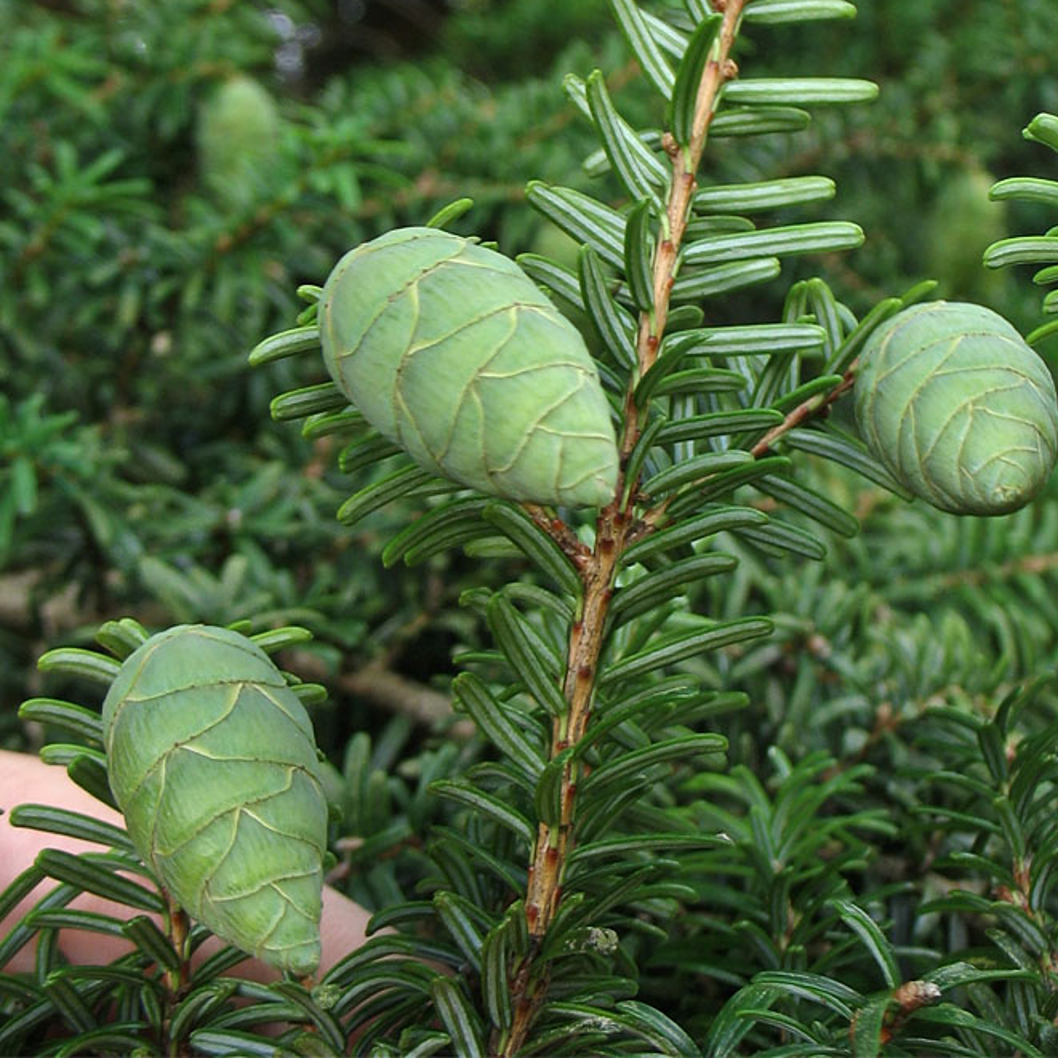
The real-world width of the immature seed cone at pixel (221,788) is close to 13 millimeters.
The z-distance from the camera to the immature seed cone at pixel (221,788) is 133 millimeters.
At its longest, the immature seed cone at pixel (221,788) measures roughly 24 millimeters.
